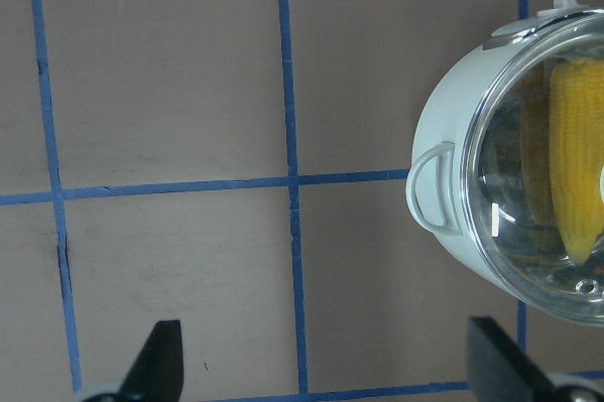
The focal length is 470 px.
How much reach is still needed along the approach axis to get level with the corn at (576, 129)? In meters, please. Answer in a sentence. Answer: Depth-wise, along the approach, the corn at (576, 129) lies in front of the fingers by 0.240 m.
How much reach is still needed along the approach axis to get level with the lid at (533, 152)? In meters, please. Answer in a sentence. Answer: Depth-wise, along the approach, the lid at (533, 152) lies in front of the fingers by 0.275 m.
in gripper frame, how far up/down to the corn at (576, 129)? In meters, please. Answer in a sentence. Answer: For the arm to point straight at the corn at (576, 129), its up/down shift in the gripper's own frame is 0.060 m up.
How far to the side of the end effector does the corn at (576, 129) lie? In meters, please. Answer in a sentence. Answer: The left/right gap between the gripper fingers and the corn at (576, 129) measures 0.235 m to the right.
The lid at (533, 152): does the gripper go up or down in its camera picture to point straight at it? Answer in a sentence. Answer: For pointing at the lid at (533, 152), the required shift in the wrist image is up.
